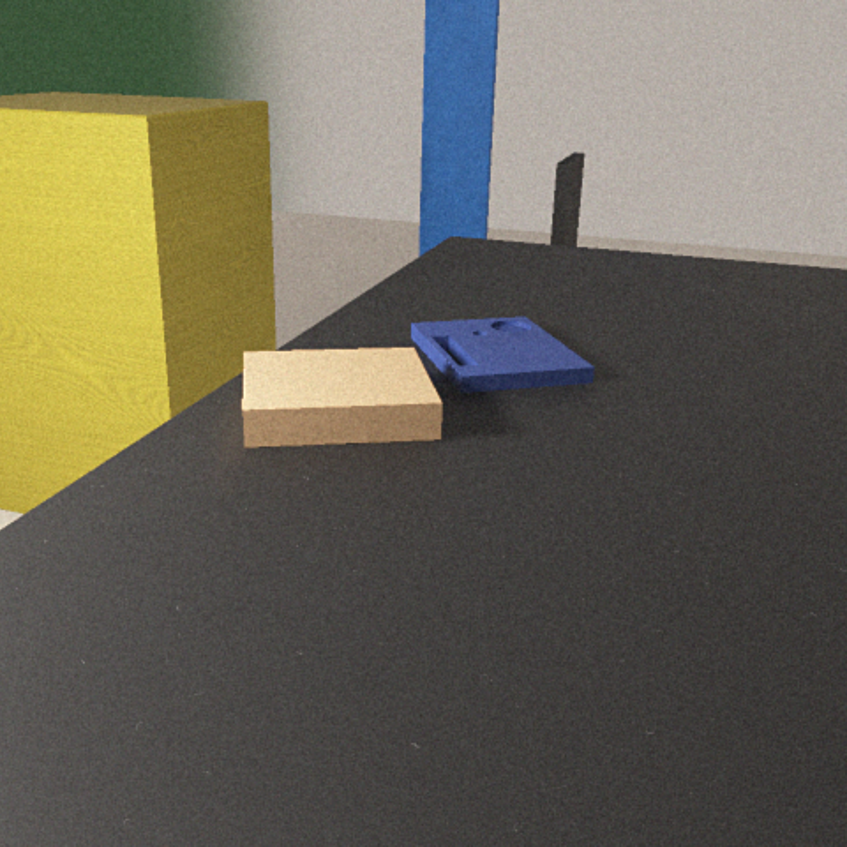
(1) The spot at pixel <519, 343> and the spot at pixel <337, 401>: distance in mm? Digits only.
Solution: 293
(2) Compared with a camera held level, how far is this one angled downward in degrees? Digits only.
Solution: 22
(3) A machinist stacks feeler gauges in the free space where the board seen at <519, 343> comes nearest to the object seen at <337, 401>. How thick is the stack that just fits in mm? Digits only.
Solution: 36
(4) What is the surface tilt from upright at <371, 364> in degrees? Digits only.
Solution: 90
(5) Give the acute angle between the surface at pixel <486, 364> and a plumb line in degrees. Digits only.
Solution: 90
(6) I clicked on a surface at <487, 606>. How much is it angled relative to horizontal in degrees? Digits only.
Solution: 0
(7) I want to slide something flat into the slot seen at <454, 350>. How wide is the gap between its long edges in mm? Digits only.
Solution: 21
